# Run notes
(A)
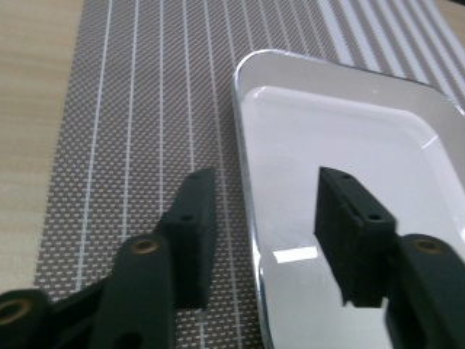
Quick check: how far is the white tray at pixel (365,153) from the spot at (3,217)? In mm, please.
Approximately 163mm

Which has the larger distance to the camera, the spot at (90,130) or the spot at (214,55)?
The spot at (214,55)

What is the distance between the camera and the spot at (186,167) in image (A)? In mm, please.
Approximately 131mm

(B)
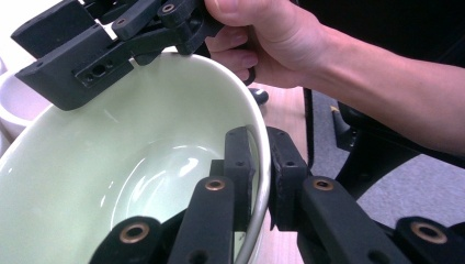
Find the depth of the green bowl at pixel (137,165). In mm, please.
Approximately 163mm

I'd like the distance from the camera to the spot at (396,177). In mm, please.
Approximately 1236mm

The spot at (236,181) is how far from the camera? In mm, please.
Approximately 74mm

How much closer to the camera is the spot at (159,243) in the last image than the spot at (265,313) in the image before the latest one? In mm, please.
30mm

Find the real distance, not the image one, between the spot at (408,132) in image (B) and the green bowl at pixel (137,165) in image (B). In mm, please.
Approximately 269mm

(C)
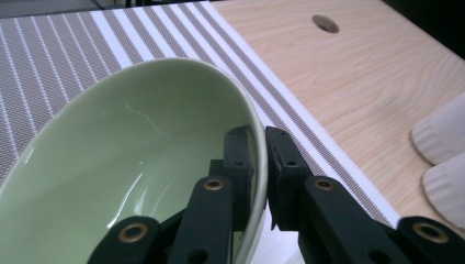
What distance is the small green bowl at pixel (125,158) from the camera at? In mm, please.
Approximately 161mm

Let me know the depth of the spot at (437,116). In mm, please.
Approximately 248mm

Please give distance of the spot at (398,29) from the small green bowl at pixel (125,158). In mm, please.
Approximately 539mm

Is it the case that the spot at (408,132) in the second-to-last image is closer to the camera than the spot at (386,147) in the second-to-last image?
Yes

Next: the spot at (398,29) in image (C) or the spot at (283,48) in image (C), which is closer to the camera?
The spot at (283,48) in image (C)

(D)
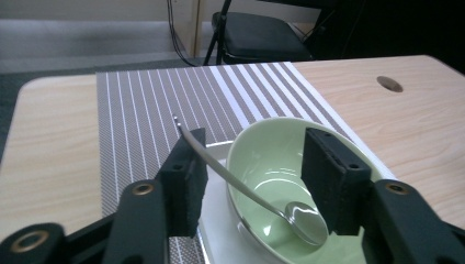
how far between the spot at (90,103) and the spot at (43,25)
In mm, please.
Approximately 1667mm

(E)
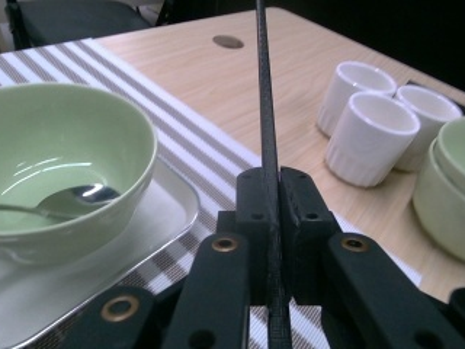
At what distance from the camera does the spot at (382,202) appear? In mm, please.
Approximately 286mm

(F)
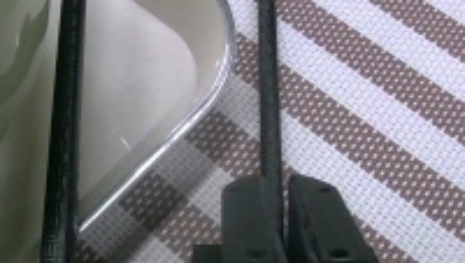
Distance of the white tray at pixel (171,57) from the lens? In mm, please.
Approximately 133mm

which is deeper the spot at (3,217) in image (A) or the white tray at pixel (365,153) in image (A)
The white tray at pixel (365,153) in image (A)

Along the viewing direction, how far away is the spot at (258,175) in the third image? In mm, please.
Approximately 82mm

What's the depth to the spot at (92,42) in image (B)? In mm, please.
Approximately 104mm

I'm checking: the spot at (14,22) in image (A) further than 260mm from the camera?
No

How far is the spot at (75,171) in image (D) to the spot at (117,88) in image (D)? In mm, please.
Approximately 120mm

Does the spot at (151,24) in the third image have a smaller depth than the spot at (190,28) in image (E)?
Yes

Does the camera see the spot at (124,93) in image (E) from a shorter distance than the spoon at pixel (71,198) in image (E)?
No

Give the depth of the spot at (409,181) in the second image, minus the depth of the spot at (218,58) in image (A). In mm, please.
1076mm

